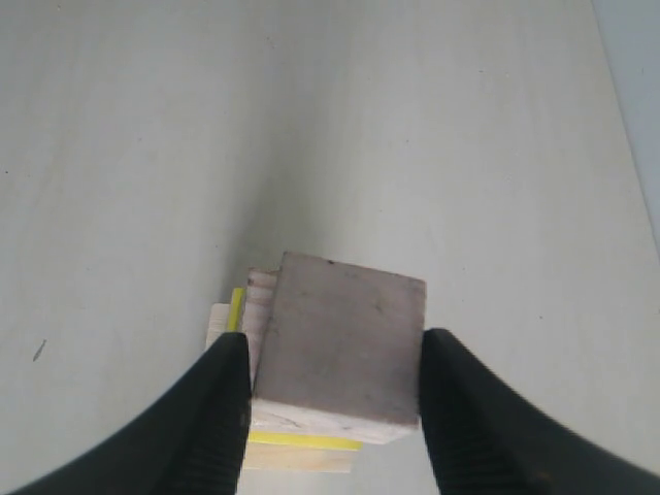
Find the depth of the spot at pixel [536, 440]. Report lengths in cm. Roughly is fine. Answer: Approx. 7cm
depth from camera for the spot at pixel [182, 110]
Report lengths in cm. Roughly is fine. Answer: Approx. 42cm
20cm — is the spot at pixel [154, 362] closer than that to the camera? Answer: No
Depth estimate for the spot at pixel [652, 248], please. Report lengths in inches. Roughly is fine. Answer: Approx. 18in
